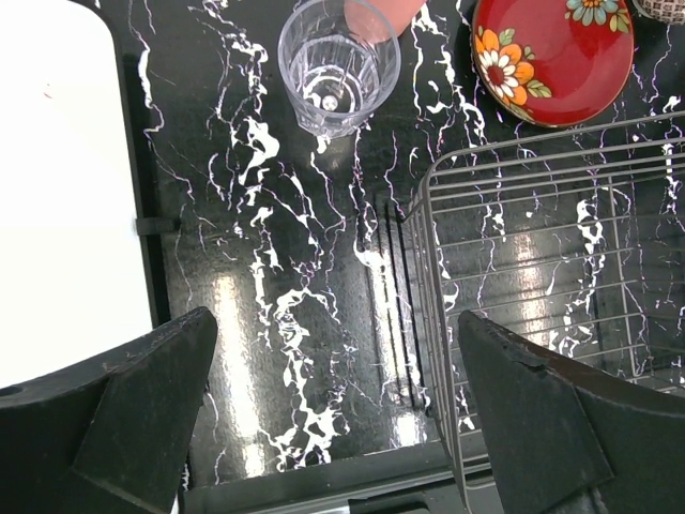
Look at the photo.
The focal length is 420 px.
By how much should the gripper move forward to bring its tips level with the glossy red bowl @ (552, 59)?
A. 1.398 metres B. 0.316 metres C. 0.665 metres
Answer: B
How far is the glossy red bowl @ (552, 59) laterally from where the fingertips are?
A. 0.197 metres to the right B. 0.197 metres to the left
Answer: A
